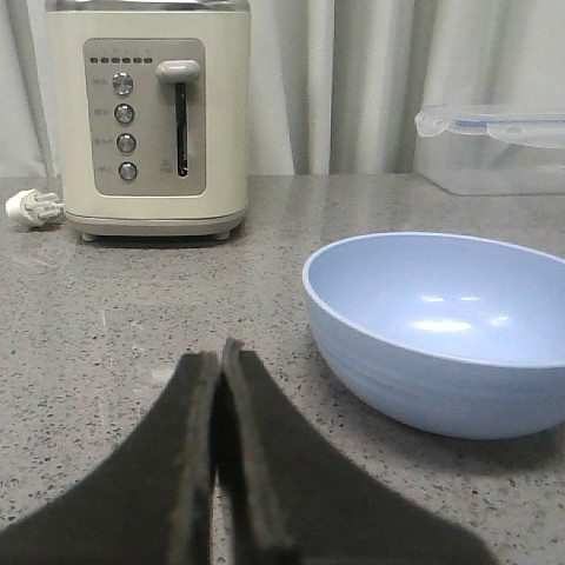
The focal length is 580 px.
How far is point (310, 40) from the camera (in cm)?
64.8
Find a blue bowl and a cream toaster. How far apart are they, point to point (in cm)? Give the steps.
Blue bowl: pixel (460, 334), depth: about 30.1 cm
Cream toaster: pixel (152, 73), depth: about 39.6 cm
Gap across the image: about 23.8 cm
Depth gap = 39.6 - 30.1 = 9.5 cm
Straight-line distance = sqrt(gap across the image^2 + depth gap^2) = sqrt(23.8^2 + 9.5^2) = 25.6 cm
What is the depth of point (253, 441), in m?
0.078
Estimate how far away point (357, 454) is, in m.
0.234
